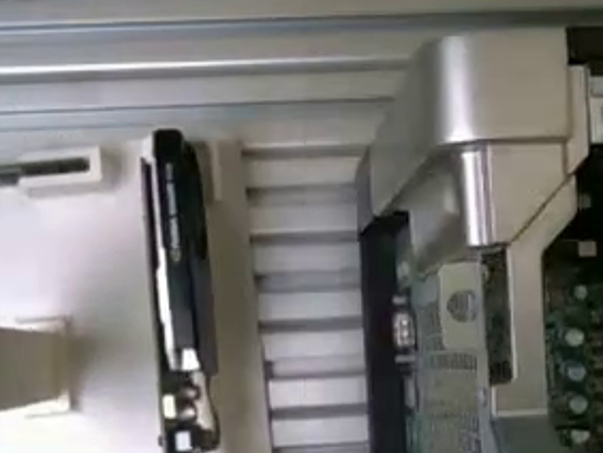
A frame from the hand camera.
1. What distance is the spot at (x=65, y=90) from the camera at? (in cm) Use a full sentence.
The camera is separated from the spot at (x=65, y=90) by 39.6 cm.
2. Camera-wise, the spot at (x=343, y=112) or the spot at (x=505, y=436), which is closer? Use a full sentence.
For the spot at (x=343, y=112) versus the spot at (x=505, y=436), closer to the camera is the spot at (x=505, y=436).
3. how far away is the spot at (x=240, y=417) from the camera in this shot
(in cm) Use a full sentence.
The depth of the spot at (x=240, y=417) is 36.9 cm.
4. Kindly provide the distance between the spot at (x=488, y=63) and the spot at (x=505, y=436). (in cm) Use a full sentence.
Going straight from the spot at (x=488, y=63) to the spot at (x=505, y=436) covers 9.9 cm.
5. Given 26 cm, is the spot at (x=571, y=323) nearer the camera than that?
No.
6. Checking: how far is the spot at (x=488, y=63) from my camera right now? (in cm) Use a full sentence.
The spot at (x=488, y=63) appears at a camera distance of 22.6 cm.
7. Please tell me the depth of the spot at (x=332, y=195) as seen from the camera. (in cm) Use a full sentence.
The camera is separated from the spot at (x=332, y=195) by 39.3 cm.
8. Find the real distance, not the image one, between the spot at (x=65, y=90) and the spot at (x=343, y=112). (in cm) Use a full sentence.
The distance of the spot at (x=65, y=90) from the spot at (x=343, y=112) is about 12.8 cm.
